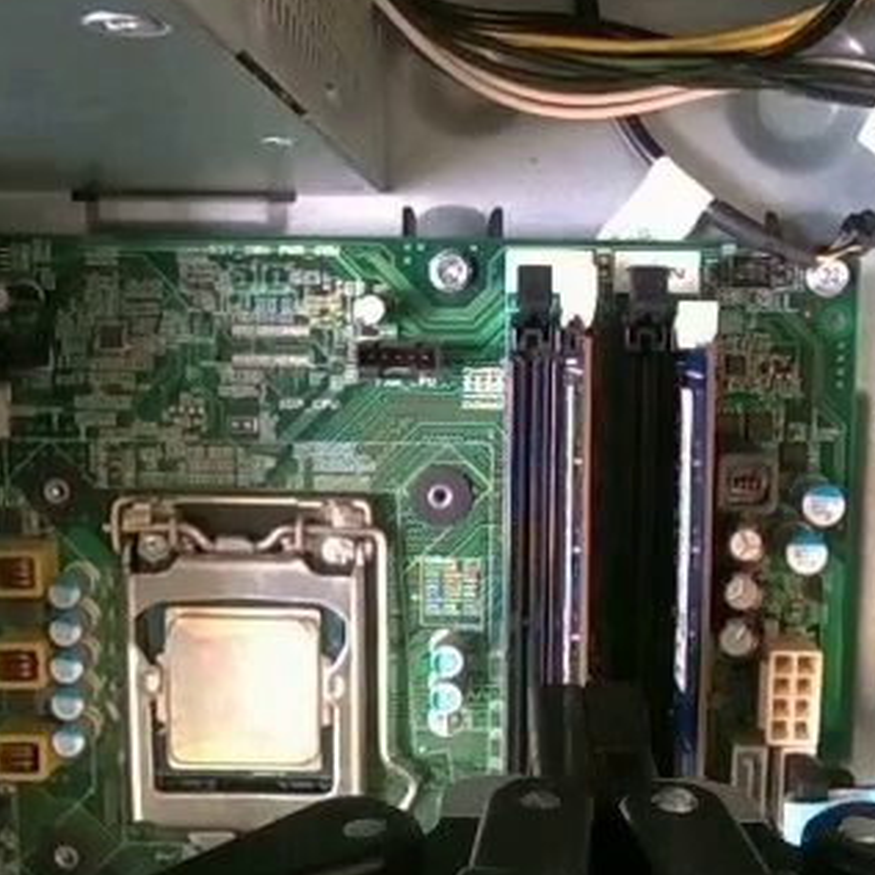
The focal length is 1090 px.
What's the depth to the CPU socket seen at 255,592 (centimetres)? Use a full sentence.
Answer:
Relative to the camera, the CPU socket seen at 255,592 sits at a depth of 20.9 centimetres.
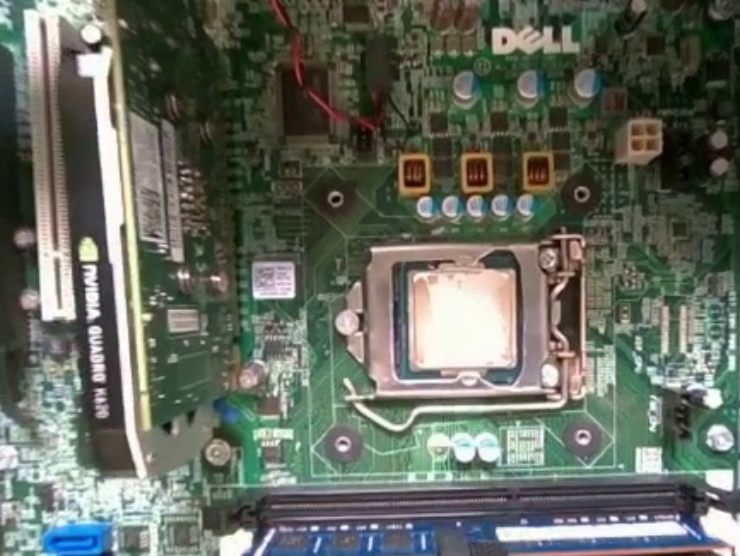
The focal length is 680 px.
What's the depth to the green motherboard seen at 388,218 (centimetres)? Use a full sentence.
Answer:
Relative to the camera, the green motherboard seen at 388,218 sits at a depth of 20.5 centimetres.
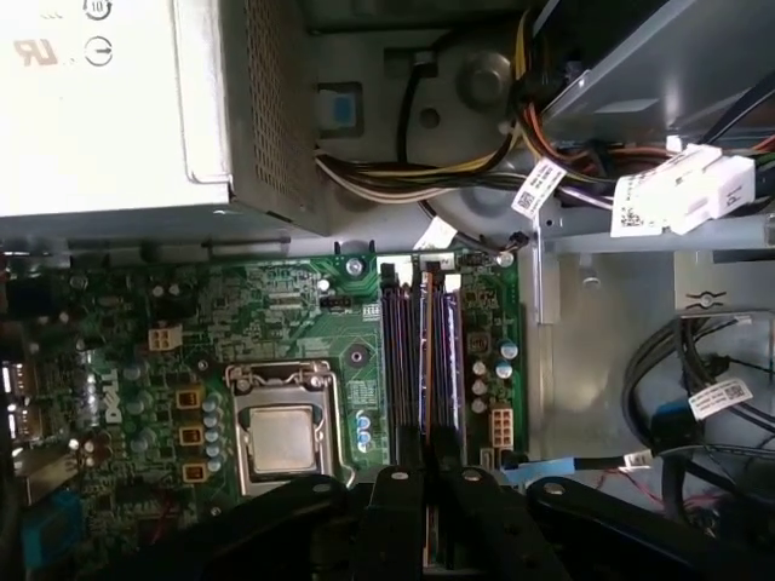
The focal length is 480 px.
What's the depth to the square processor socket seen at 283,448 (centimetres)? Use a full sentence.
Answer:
Relative to the camera, the square processor socket seen at 283,448 sits at a depth of 23.1 centimetres.
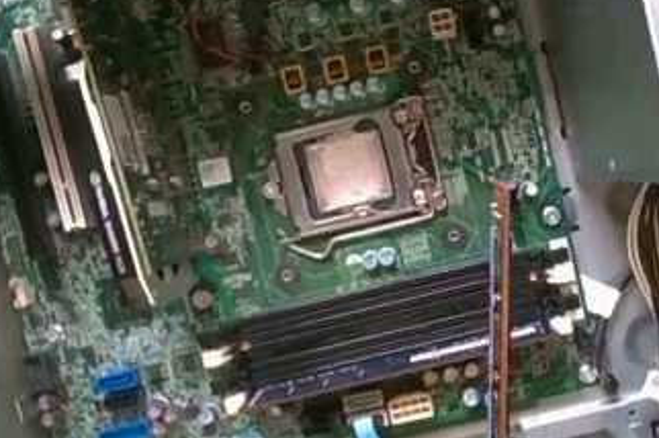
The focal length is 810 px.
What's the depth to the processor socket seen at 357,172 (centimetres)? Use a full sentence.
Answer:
Relative to the camera, the processor socket seen at 357,172 sits at a depth of 34.7 centimetres.
